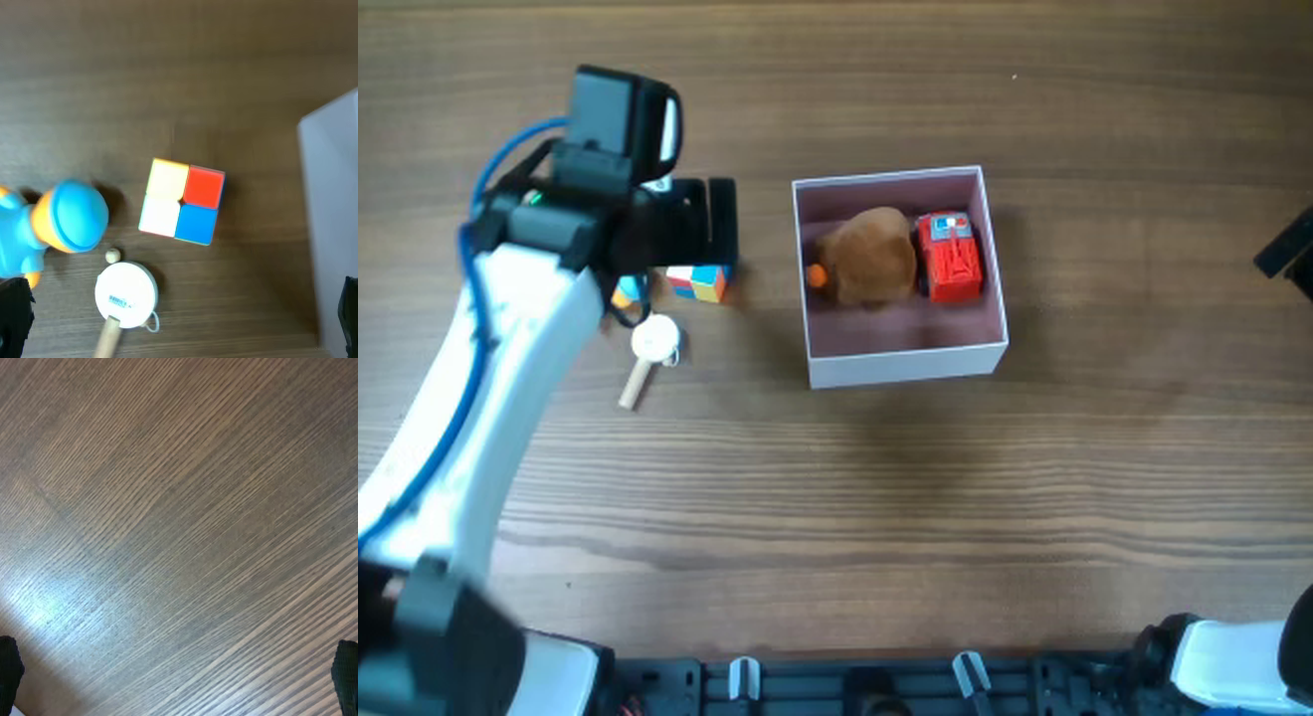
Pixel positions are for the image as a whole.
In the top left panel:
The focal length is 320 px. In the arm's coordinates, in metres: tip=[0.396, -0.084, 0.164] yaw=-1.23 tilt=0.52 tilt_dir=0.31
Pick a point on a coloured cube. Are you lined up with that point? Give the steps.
Coloured cube: at (184, 202)
Where the gripper would land: (181, 241)
Gap right in the picture: about 0.002 m
Gap up in the picture: about 0.027 m
Picture right, in the arm's axes = (cos(yaw), sin(yaw)) = (cos(-1.23), sin(-1.23)) = (0.334, -0.942)
Picture up, in the arm's axes = (-sin(yaw), cos(yaw)) = (0.942, 0.334)
Move = gap right * picture right + gap up * picture up = 0.002 * (0.334, -0.942) + 0.027 * (0.942, 0.334) = (0.026, 0.007) m
New position = tip + move = (0.396, -0.084) + (0.026, 0.007) = (0.422, -0.077) m
Distance to move = sqrt(0.026^2 + 0.007^2) = 0.027 m
Lined up (within 0.02 m)? 0.027 >= 0.02, so no
